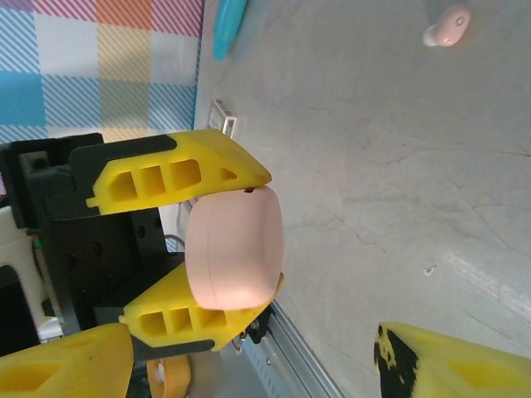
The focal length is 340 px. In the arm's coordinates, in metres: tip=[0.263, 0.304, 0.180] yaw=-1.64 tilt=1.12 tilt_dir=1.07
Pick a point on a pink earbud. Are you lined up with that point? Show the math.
Pink earbud: pixel (448, 30)
Where the gripper would land if lowered vertically: right of the image
Error right in the image ≈ -0.046 m
Error up in the image ≈ 0.130 m
Image right, in the arm's axes = (cos(yaw), sin(yaw)) = (cos(-1.64), sin(-1.64)) = (-0.069, -0.998)
Image up, in the arm's axes = (-sin(yaw), cos(yaw)) = (0.998, -0.069)
Move = error right × image right + error up × image up = -0.046 × (-0.069, -0.998) + 0.130 × (0.998, -0.069) = (0.133, 0.037) m
Goal = tip + move = (0.263, 0.304) + (0.133, 0.037) = (0.396, 0.341) m
Length of the move = √(0.133² + 0.037²) = 0.138 m
Lined up (within 0.02 m)? 0.138 ≥ 0.02, so no
